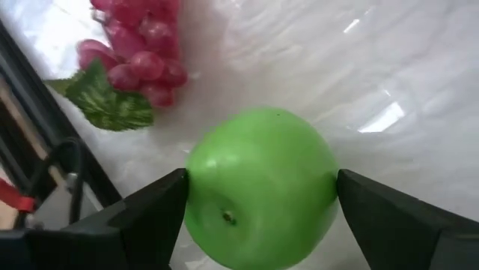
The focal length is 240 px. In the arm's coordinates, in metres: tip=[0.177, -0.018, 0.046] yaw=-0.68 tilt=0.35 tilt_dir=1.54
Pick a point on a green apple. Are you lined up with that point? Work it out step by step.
Green apple: at (260, 187)
Spot straight below the gripper: (264, 179)
Gap right in the picture ≈ 0.002 m
Gap up in the picture ≈ 0.001 m
Picture right, in the arm's axes = (cos(yaw), sin(yaw)) = (cos(-0.68), sin(-0.68)) = (0.778, -0.629)
Picture up, in the arm's axes = (-sin(yaw), cos(yaw)) = (0.629, 0.778)
Move = gap right · picture right + gap up · picture up = 0.002 · (0.778, -0.629) + 0.001 · (0.629, 0.778) = (0.002, 0.000) m
New position = tip + move = (0.177, -0.018) + (0.002, 0.000) = (0.179, -0.018) m
Length of the move = √(0.002² + 0.000²) = 0.002 m
Lined up (within 0.02 m)? 0.002 < 0.02, so yes
